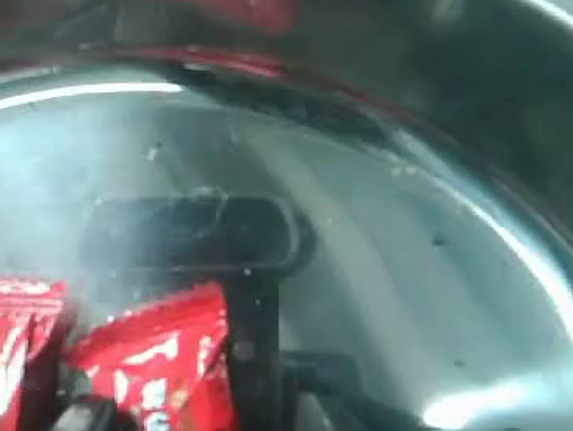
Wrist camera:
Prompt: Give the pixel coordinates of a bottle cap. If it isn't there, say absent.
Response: absent

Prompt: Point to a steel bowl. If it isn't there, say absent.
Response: (498,182)

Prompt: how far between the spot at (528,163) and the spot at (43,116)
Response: I get 79 mm.

